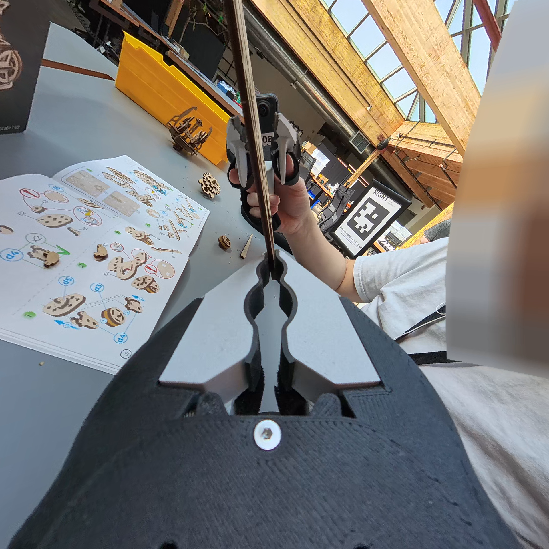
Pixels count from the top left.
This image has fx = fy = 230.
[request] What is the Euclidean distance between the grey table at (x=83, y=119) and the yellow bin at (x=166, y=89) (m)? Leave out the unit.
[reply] 0.267
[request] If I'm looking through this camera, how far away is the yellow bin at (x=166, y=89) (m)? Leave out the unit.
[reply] 0.518
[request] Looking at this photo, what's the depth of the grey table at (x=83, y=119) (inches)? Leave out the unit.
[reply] 13.2
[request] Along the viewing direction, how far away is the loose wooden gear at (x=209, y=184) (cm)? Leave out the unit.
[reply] 43.5
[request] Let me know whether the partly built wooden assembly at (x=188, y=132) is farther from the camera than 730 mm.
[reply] No.
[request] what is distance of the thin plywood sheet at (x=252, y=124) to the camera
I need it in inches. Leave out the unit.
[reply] 3.6
